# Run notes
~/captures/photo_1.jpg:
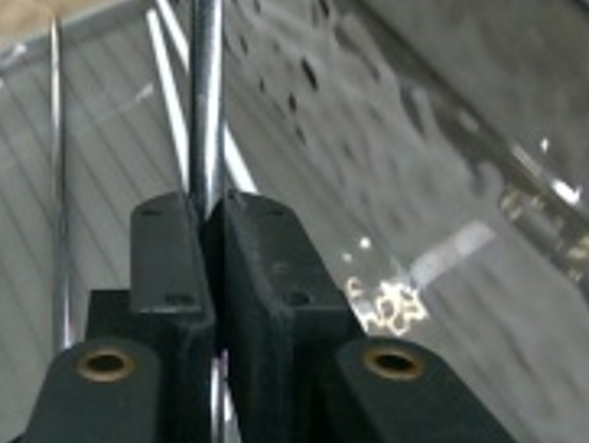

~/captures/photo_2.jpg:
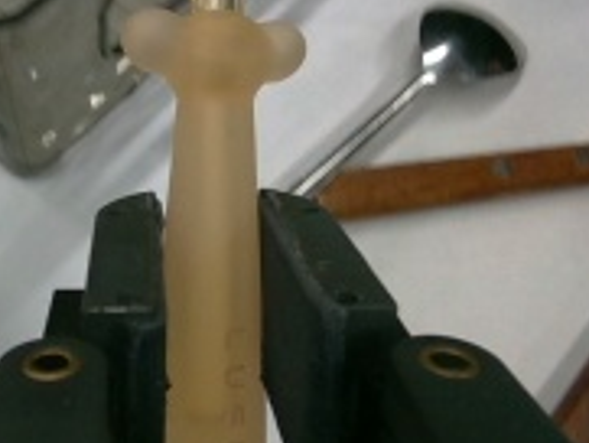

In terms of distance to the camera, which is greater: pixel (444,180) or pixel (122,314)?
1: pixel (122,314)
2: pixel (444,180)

2

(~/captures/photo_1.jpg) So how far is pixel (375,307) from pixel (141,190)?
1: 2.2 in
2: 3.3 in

2

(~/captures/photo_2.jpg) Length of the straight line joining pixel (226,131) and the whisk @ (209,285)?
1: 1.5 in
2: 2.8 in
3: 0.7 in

3

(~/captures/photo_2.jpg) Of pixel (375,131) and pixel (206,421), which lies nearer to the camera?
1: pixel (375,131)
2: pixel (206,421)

2

